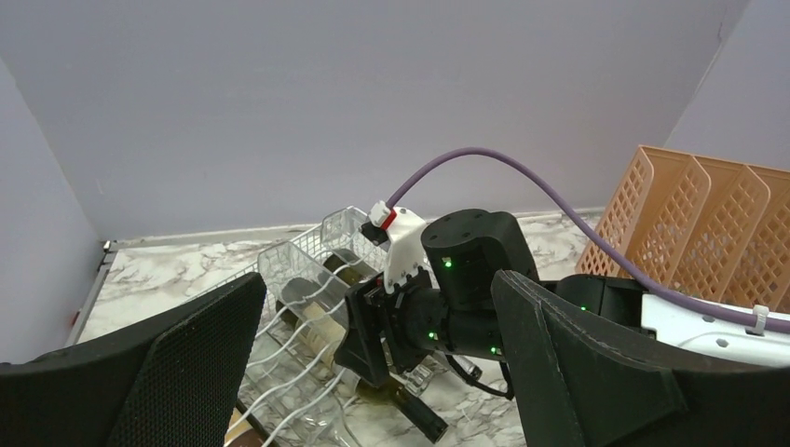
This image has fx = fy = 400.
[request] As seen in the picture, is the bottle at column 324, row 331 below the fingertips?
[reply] yep
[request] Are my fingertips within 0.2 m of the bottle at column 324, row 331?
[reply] nope
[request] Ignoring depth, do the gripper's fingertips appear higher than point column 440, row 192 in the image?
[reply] nope
